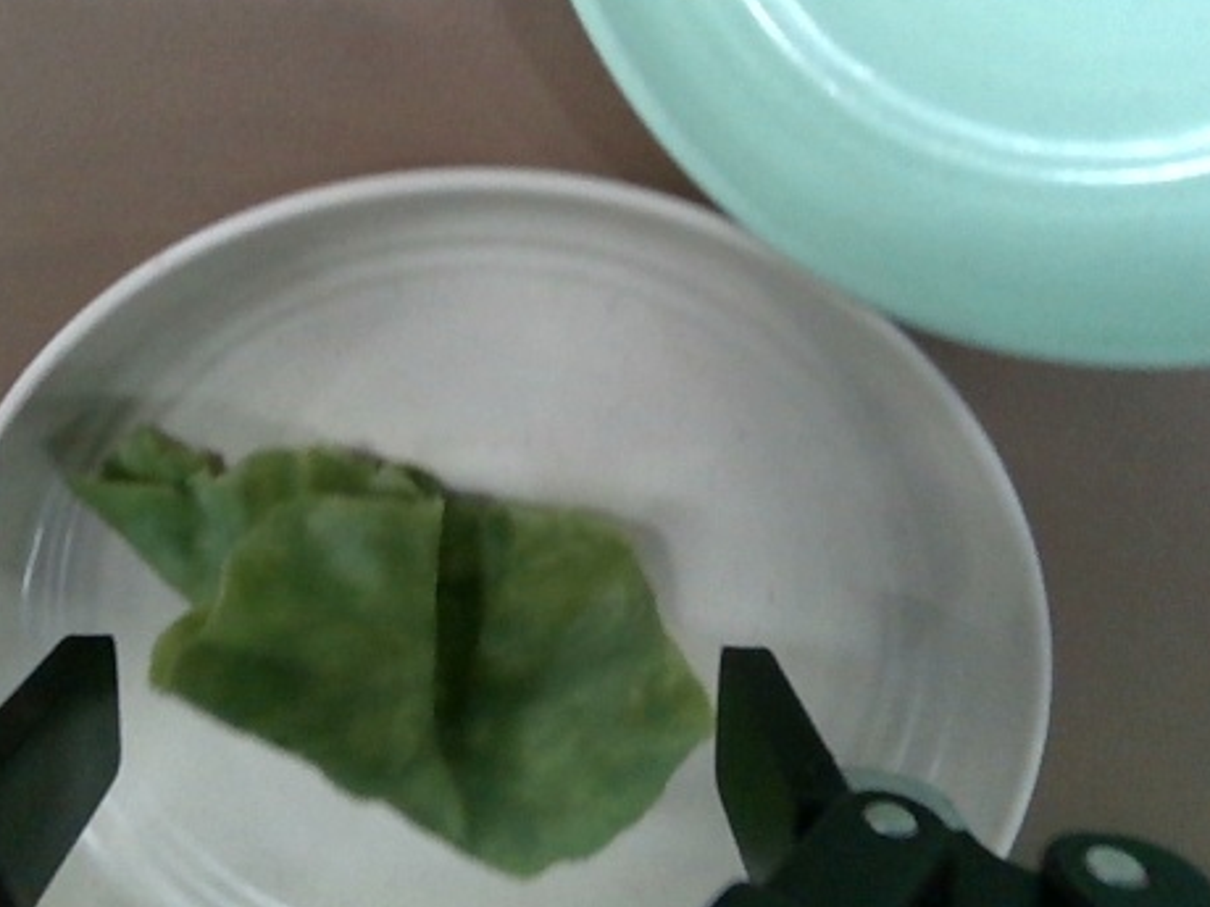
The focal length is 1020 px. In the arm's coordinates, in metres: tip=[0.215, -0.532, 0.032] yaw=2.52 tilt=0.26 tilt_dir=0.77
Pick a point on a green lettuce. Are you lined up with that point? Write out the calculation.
Green lettuce: at (461, 653)
Where the gripper would land: (420, 693)
Offset right in the picture ~ 0.007 m
Offset up in the picture ~ 0.001 m
Picture right, in the arm's axes = (cos(yaw), sin(yaw)) = (cos(2.52), sin(2.52)) = (-0.813, 0.582)
Picture up, in the arm's axes = (-sin(yaw), cos(yaw)) = (-0.582, -0.813)
Move = offset right * picture right + offset up * picture up = 0.007 * (-0.813, 0.582) + 0.001 * (-0.582, -0.813) = (-0.006, 0.003) m
Goal = tip + move = (0.215, -0.532) + (-0.006, 0.003) = (0.209, -0.529) m
Distance to move = sqrt((-0.006)**2 + 0.003**2) = 0.007 m
Lined up (within 0.02 m)? 0.007 < 0.02, so yes
